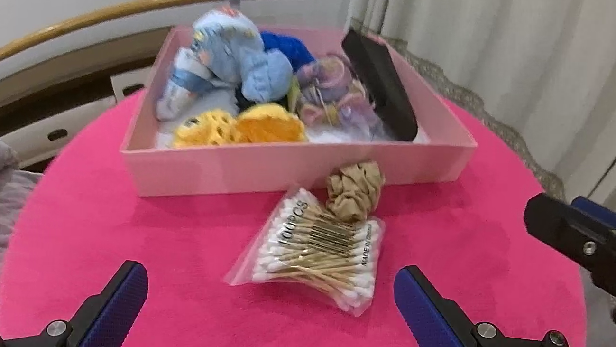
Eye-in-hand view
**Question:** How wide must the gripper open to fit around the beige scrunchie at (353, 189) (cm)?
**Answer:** Around 3.8 cm across.

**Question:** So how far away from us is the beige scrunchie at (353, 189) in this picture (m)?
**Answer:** 0.200 m or so.

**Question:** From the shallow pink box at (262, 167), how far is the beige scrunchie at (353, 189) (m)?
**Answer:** Estimated: 0.066 m.

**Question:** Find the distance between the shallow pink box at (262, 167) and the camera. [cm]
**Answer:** Somewhere near 21.3 cm.

